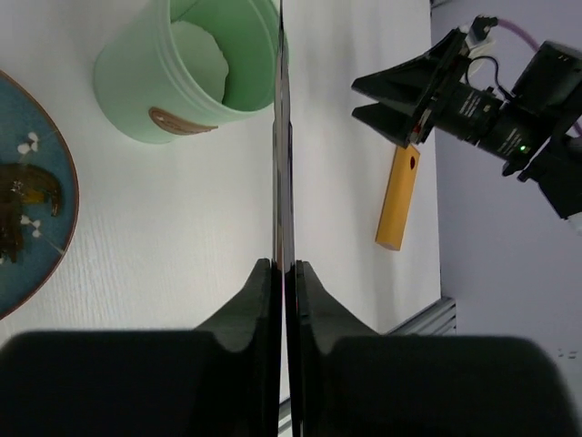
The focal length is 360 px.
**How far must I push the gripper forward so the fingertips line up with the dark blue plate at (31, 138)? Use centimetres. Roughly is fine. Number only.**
14

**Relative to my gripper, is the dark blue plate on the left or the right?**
left

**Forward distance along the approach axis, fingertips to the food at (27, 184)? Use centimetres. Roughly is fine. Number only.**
12

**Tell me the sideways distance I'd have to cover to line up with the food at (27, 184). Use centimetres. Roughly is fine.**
21 left

